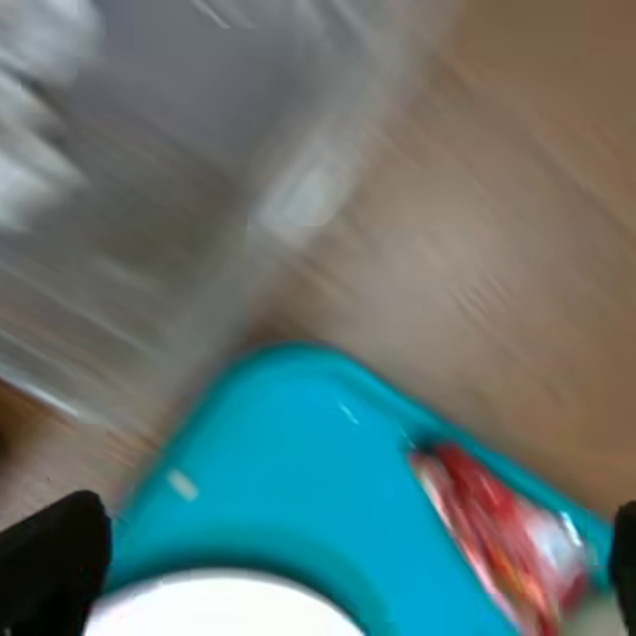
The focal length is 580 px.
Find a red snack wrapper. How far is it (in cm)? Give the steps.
Position in the image: (523, 548)
Endpoints: (466, 556), (541, 509)
Apparent span = √((541 - 466)² + (556 - 509)²) = 89 px
Physical span ≈ 4.9 cm
Distance = focal length × physical span / apparent span = 580 × 4.9 / 89 = 31.9 cm
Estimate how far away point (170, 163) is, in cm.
25.4
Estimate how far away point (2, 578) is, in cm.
6.8
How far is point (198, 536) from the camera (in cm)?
29.0
